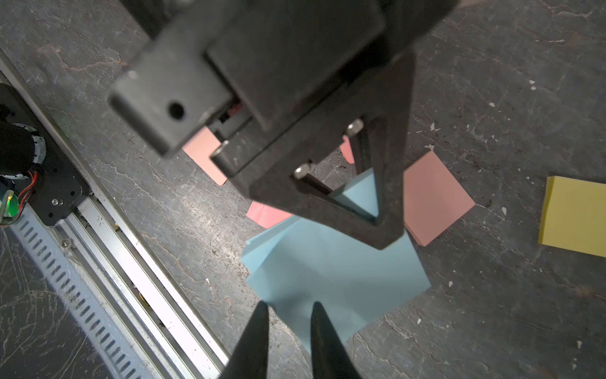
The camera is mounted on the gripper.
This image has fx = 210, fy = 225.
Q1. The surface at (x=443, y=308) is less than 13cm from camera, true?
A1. no

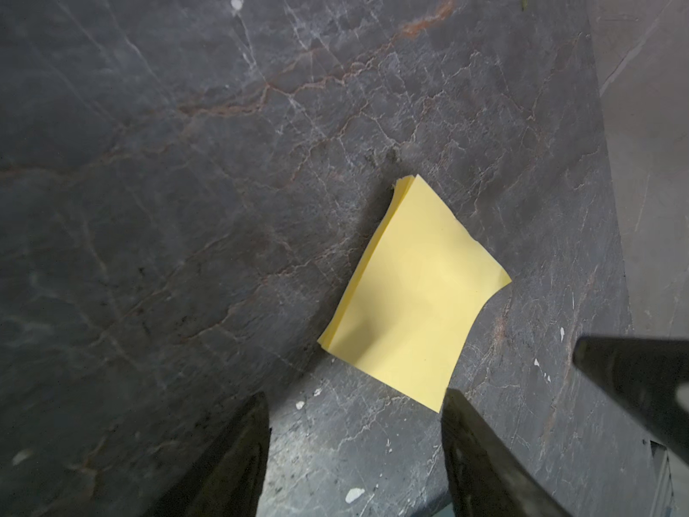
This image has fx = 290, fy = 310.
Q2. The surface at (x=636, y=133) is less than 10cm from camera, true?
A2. no

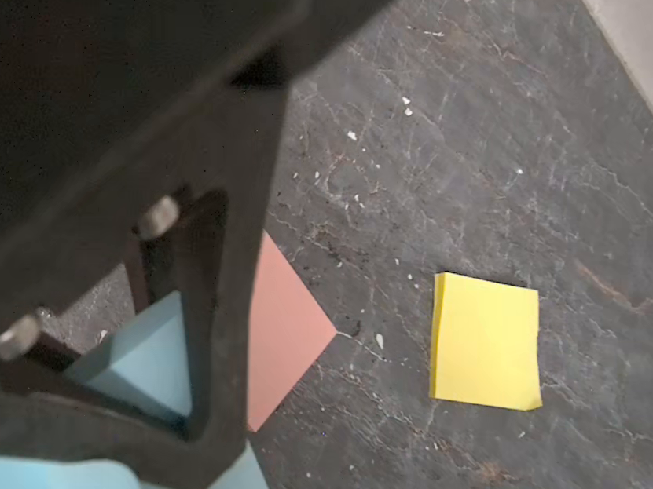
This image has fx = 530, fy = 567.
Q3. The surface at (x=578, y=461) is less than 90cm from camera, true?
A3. yes

